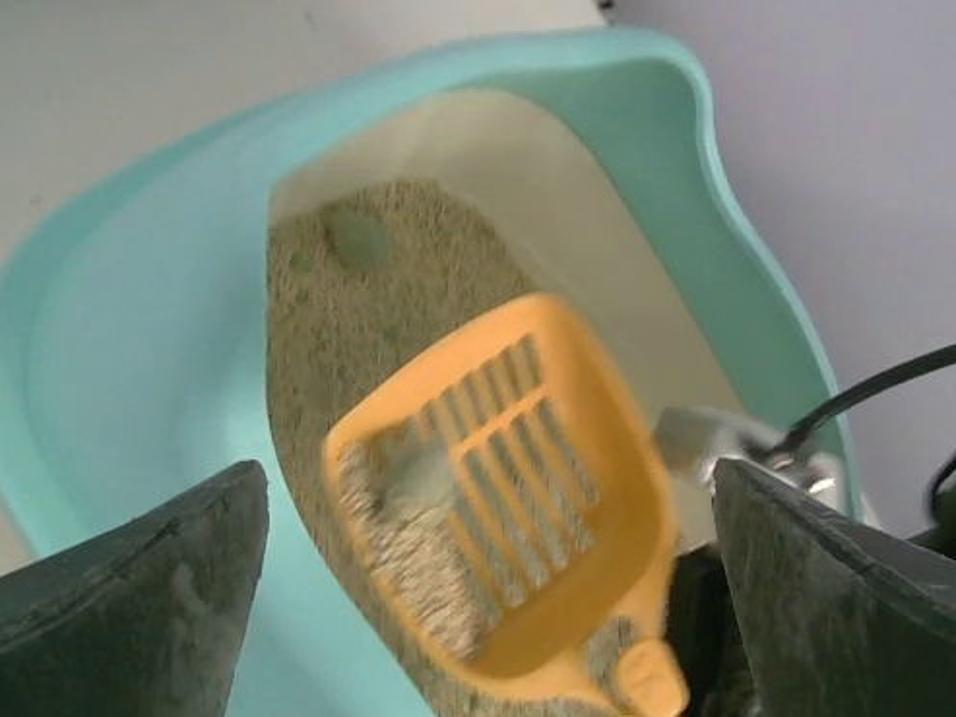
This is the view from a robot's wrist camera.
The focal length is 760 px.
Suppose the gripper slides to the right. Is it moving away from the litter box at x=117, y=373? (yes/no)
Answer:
yes
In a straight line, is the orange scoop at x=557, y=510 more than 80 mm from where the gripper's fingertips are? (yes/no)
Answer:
yes
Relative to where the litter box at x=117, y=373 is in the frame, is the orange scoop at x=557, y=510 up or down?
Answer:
down
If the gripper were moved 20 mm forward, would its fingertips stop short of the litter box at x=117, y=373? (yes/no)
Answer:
yes
